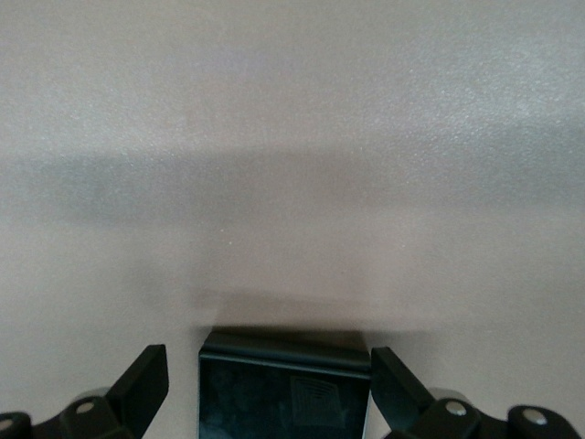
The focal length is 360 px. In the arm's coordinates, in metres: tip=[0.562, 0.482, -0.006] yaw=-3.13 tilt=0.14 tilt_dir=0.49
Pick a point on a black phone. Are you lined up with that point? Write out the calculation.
Black phone: at (285, 384)
Spot straight below the gripper: (271, 349)
Gap right in the picture: about 0.009 m
Gap up in the picture: about -0.002 m
Picture right, in the arm's axes = (cos(yaw), sin(yaw)) = (cos(-3.13), sin(-3.13)) = (-1.000, -0.012)
Picture up, in the arm's axes = (-sin(yaw), cos(yaw)) = (0.012, -1.000)
Move = gap right * picture right + gap up * picture up = 0.009 * (-1.000, -0.012) + (-0.002) * (0.012, -1.000) = (-0.009, 0.002) m
Goal = tip + move = (0.562, 0.482) + (-0.009, 0.002) = (0.553, 0.484) m
Length of the move = sqrt((-0.009)^2 + 0.002^2) = 0.009 m
Lined up (within 0.02 m)? 0.009 < 0.02, so yes
